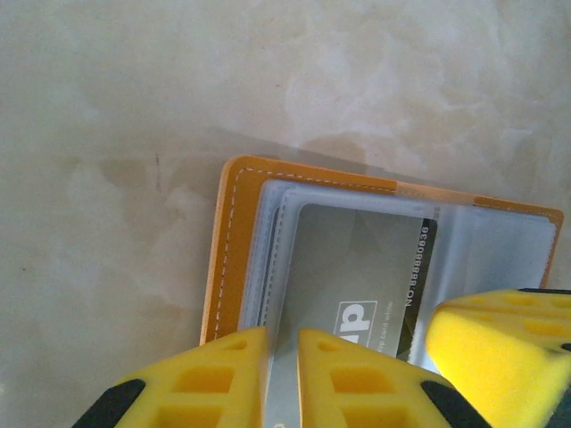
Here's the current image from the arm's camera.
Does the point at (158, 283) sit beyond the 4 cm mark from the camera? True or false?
True.
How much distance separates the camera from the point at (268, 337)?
Roughly 9.5 cm.
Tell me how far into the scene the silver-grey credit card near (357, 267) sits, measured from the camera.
Estimated at 10.5 cm.
